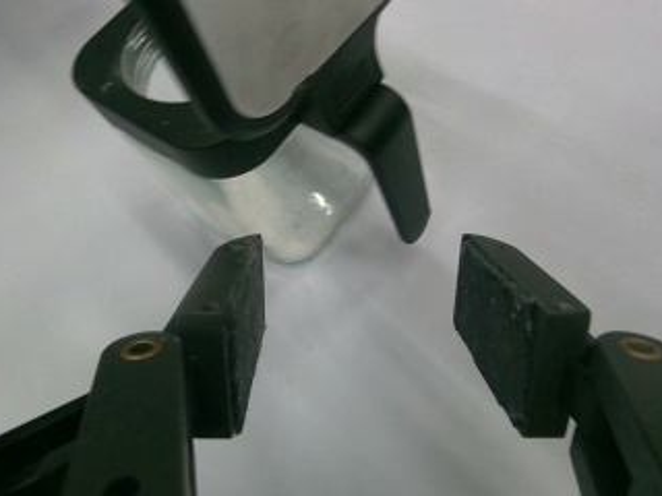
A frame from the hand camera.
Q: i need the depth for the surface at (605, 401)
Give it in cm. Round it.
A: ~6 centimeters.
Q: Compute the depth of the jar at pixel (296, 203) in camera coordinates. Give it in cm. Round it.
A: ~20 centimeters.
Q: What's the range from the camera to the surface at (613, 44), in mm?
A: ~195 millimeters.
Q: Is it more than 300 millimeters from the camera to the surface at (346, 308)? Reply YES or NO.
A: NO.
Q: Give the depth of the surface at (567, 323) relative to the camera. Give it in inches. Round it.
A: ~3 inches.
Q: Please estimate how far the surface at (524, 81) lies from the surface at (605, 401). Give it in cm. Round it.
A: ~17 centimeters.
